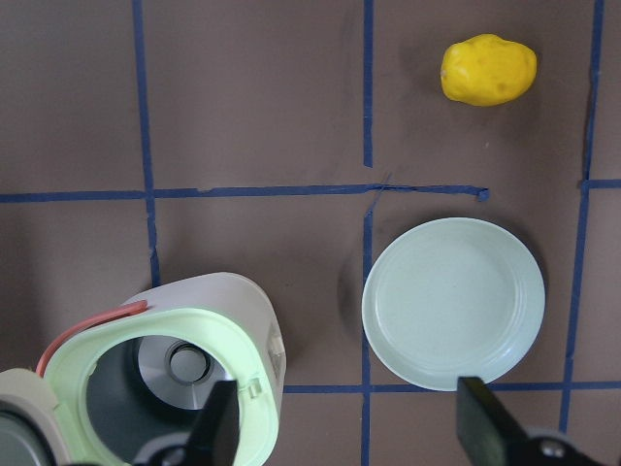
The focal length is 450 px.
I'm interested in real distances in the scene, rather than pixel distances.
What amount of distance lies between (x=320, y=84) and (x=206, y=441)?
418 millimetres

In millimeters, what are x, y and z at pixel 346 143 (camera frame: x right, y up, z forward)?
(33, 95, 490)

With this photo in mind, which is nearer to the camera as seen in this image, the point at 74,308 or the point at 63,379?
the point at 63,379

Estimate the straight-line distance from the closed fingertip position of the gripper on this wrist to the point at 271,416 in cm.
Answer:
23.5

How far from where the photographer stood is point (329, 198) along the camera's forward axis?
1.647 ft

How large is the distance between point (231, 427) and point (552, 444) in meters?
0.09

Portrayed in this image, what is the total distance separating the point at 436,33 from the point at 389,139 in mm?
118

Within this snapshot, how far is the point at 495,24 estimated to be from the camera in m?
0.47

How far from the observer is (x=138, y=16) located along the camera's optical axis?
47.2 centimetres

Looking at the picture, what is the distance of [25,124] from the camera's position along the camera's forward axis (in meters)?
0.49

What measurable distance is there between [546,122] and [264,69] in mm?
309

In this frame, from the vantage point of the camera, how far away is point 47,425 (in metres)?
0.35

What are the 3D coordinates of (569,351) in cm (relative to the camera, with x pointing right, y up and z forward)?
(29.8, -14.4, 52.7)

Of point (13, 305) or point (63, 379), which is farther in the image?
point (13, 305)

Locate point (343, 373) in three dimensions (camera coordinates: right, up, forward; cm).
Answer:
(3.3, -17.2, 53.8)

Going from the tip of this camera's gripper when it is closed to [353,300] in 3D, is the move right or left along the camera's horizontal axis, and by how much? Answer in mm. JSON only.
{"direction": "right", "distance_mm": 33}

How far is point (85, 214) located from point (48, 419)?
0.24 metres

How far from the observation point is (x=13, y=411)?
0.33 m

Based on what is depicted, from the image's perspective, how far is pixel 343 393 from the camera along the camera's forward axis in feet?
1.78

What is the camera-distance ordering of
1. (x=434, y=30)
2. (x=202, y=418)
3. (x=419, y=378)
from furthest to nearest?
(x=419, y=378), (x=434, y=30), (x=202, y=418)

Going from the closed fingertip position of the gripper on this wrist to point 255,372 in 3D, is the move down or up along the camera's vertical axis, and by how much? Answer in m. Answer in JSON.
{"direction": "down", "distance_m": 0.056}

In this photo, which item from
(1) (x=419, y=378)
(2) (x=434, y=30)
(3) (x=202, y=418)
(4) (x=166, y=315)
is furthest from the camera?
(1) (x=419, y=378)

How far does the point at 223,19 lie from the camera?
470 millimetres

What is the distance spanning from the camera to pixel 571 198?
0.49 m

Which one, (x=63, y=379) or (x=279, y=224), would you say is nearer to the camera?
(x=63, y=379)

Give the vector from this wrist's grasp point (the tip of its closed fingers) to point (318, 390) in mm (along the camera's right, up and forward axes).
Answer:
(-8, -135, 383)

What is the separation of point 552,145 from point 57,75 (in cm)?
54.1
